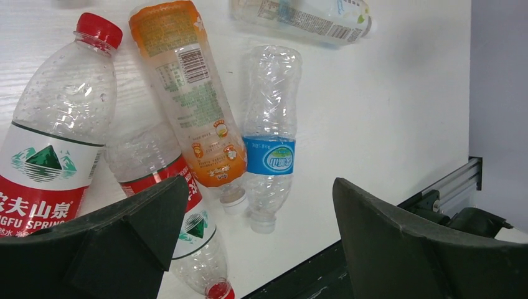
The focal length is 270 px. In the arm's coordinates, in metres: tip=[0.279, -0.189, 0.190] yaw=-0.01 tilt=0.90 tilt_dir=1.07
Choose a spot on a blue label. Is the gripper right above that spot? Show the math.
Blue label: at (270, 154)
Where the gripper would land: (194, 154)
Gap right in the image ≈ 0.085 m
Gap up in the image ≈ -0.004 m
Image right, in the arm's axes = (cos(yaw), sin(yaw)) = (cos(-0.01), sin(-0.01)) = (1.000, -0.010)
Image up, in the arm's axes = (-sin(yaw), cos(yaw)) = (0.010, 1.000)
Move = gap right * image right + gap up * image up = 0.085 * (1.000, -0.010) + (-0.004) * (0.010, 1.000) = (0.085, -0.005) m
Goal = tip + move = (0.279, -0.189) + (0.085, -0.005) = (0.364, -0.194) m
Length of the move = sqrt(0.085^2 + (-0.005)^2) = 0.085 m
Lined up (within 0.02 m)? 0.085 >= 0.02, so no
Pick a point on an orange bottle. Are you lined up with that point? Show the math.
Orange bottle: at (167, 30)
Where the gripper would land: (194, 154)
Gap right in the image ≈ -0.023 m
Gap up in the image ≈ 0.109 m
Image right, in the arm's axes = (cos(yaw), sin(yaw)) = (cos(-0.01), sin(-0.01)) = (1.000, -0.010)
Image up, in the arm's axes = (-sin(yaw), cos(yaw)) = (0.010, 1.000)
Move = gap right * image right + gap up * image up = -0.023 * (1.000, -0.010) + 0.109 * (0.010, 1.000) = (-0.022, 0.109) m
Goal = tip + move = (0.279, -0.189) + (-0.022, 0.109) = (0.257, -0.080) m
Length of the move = sqrt((-0.022)^2 + 0.109^2) = 0.111 m
Lined up (within 0.02 m)? 0.111 >= 0.02, so no
